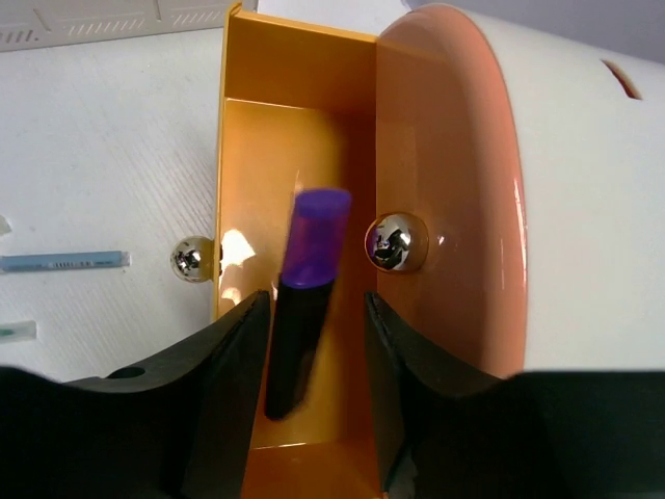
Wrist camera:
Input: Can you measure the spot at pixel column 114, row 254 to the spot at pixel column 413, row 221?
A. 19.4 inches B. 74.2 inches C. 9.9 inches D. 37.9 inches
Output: C
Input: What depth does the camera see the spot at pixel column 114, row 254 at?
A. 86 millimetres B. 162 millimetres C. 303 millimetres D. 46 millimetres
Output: C
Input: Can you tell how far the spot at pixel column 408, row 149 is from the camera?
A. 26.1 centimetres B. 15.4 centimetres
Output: B
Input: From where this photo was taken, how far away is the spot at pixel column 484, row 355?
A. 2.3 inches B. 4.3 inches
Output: B
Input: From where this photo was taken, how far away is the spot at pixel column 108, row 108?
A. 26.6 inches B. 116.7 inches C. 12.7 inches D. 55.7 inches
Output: C
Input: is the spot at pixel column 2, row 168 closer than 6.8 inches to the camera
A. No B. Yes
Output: A
